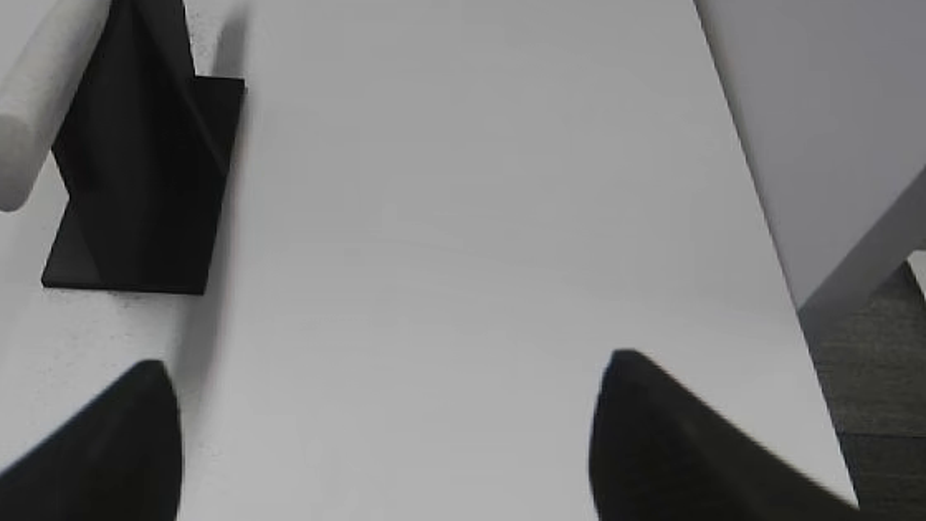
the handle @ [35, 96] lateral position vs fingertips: 4.6 inches to the left.
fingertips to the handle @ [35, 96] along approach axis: 6.9 inches.
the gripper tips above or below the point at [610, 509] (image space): Above.
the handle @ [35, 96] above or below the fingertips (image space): Above.
